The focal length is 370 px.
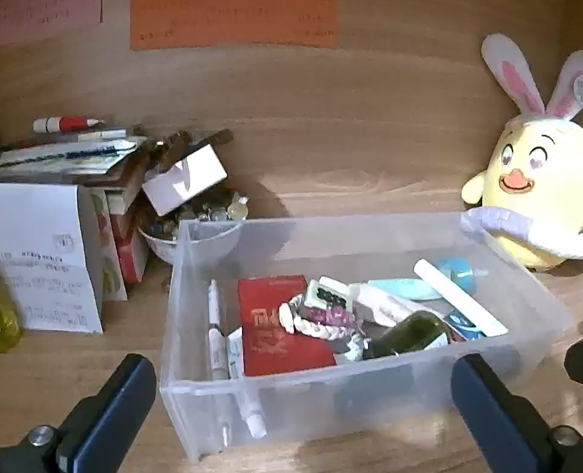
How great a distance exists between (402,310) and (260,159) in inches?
8.61

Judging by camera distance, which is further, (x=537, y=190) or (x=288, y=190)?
(x=288, y=190)

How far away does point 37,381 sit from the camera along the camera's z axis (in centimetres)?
22.6

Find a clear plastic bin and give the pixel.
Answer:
[207,408]

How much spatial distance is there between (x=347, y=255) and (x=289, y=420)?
17.3 cm

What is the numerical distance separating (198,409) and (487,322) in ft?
0.76

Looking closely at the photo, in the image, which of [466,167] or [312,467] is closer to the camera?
[312,467]

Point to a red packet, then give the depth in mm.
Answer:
(274, 328), 247 mm

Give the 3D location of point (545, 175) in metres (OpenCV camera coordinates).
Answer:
(0.262, -0.067, 0.316)

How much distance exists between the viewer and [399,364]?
17.1 cm

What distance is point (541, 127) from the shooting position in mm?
327

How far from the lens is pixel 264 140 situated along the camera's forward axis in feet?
1.27

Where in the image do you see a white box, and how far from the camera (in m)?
(32, 250), 0.238 m

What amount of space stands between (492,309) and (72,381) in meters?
0.35

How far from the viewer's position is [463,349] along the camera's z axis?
0.18 m

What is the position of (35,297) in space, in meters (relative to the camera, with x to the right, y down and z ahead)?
(-0.221, 0.050, 0.262)

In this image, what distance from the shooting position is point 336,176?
0.42m

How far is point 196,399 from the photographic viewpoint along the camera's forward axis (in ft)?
0.51

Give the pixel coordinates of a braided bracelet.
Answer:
(317, 325)

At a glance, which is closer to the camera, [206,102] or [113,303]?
[113,303]

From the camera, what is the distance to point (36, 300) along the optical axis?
0.26 metres
